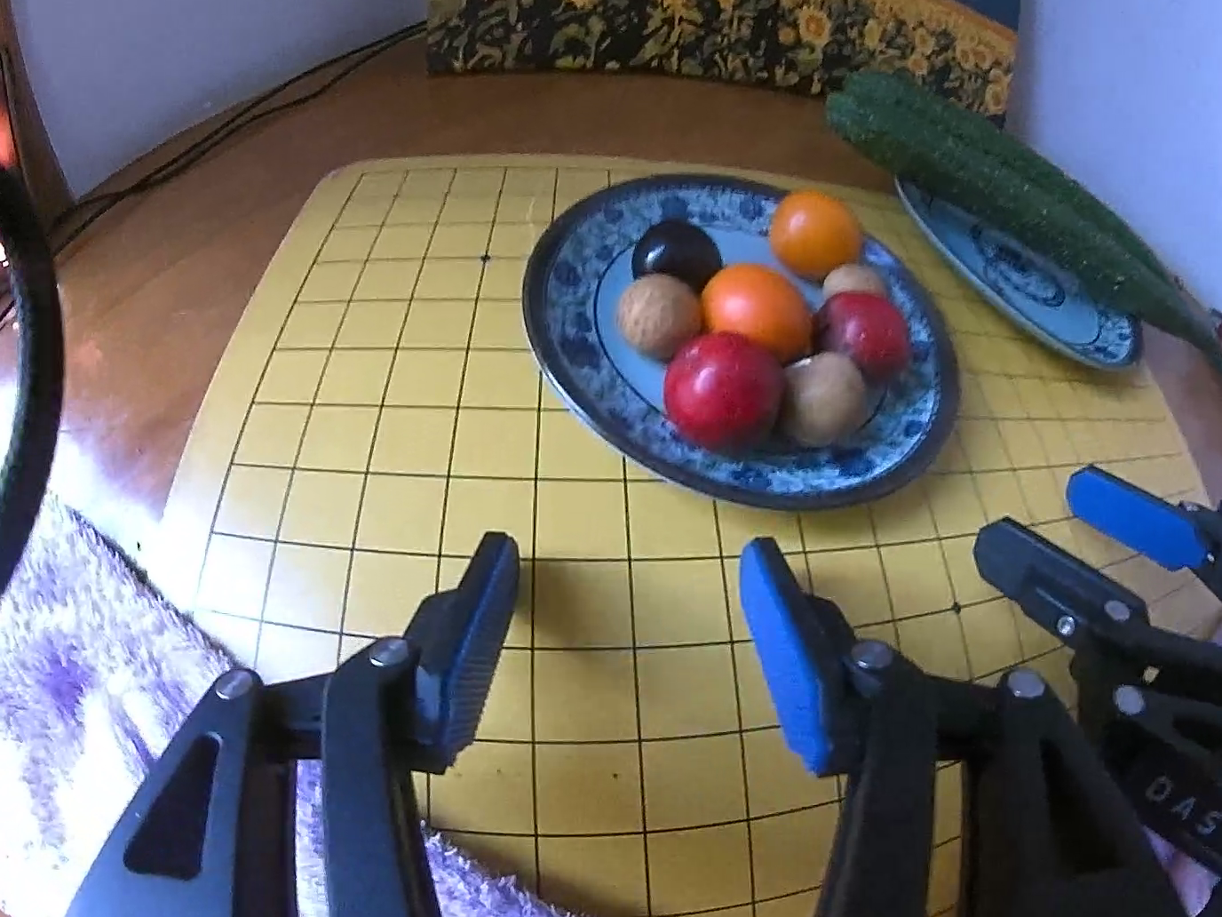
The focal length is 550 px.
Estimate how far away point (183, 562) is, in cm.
11.0
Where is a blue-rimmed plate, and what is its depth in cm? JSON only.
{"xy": [576, 275], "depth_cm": 17.6}
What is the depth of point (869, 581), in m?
0.13
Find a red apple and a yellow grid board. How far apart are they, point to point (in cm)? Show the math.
Red apple: pixel (725, 384), depth ~ 12.6 cm
Yellow grid board: pixel (379, 420), depth ~ 14.5 cm
Offset in the image plane ~ 9.4 cm
Depth offset = 14.5 - 12.6 = 1.9 cm
Total distance = sqrt(offset in the image plane**2 + depth offset**2) = sqrt(9.4**2 + 1.9**2) = 9.6 cm
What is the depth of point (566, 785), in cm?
9.7
